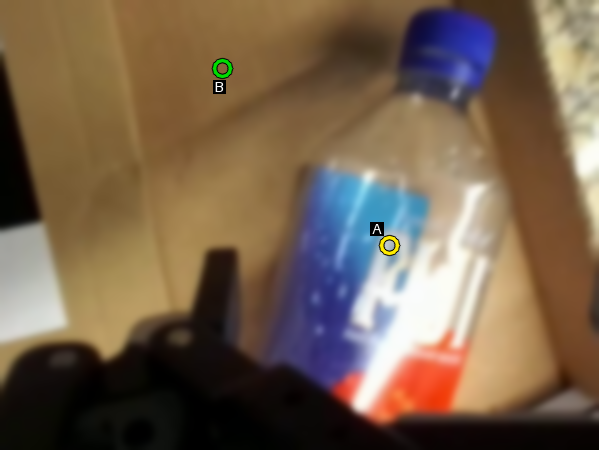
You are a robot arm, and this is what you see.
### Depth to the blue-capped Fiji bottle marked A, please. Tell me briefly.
Estimated at 0.202 m.

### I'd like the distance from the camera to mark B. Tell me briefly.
Roughly 0.240 m from the viewpoint.

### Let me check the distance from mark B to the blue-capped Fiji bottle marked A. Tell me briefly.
I get 0.093 m.

